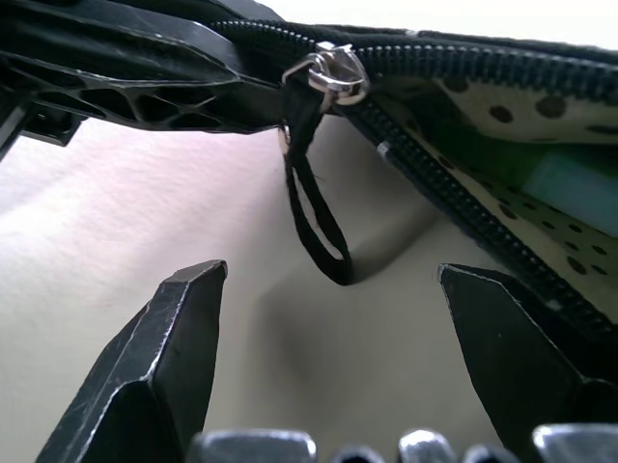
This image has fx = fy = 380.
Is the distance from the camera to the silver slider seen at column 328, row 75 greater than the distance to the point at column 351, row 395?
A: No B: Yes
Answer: A: No
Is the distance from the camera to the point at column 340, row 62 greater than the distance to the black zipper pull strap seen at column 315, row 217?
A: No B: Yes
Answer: A: No
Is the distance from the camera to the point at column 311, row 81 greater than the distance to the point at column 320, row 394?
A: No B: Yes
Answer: A: No
